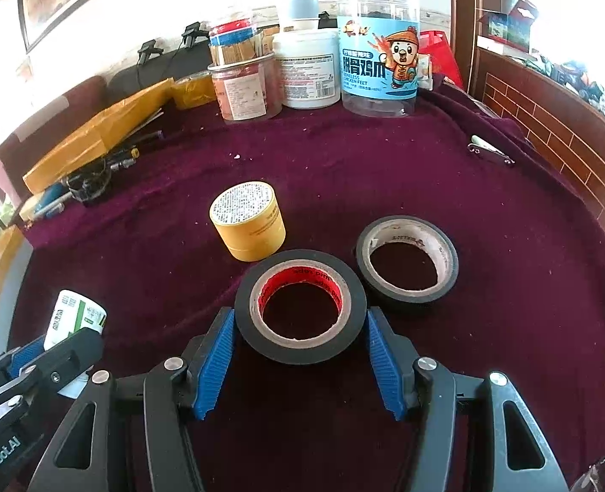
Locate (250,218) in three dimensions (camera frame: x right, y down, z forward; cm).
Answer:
(-2.8, -1.5, 13.8)

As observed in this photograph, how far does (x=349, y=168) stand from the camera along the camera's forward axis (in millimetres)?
216

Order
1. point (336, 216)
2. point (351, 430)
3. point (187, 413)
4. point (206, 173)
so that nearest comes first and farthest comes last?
point (187, 413) → point (351, 430) → point (336, 216) → point (206, 173)

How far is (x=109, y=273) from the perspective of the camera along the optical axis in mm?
164

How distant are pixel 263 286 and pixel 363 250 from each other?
0.06m

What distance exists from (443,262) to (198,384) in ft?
0.43

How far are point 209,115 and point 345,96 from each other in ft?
0.66

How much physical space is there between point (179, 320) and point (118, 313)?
5.3cm

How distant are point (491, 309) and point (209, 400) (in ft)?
0.50

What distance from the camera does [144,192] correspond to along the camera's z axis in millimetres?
228

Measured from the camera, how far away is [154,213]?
0.20 metres

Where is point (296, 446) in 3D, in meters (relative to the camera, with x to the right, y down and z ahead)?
(-0.002, 0.089, 0.092)

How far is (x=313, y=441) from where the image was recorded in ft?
0.30

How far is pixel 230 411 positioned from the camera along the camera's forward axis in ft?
0.34

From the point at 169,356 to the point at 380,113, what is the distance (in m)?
0.32

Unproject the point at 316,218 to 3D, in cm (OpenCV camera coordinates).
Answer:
(1.0, -1.9, 18.0)

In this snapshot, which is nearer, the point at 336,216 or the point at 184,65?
the point at 336,216

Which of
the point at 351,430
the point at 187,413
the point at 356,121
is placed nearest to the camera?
the point at 187,413

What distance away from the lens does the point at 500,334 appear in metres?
0.11

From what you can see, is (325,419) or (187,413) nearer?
(187,413)

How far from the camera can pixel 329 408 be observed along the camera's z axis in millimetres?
103

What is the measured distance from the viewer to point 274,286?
0.13 metres

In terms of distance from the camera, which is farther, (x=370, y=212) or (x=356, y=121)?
(x=356, y=121)
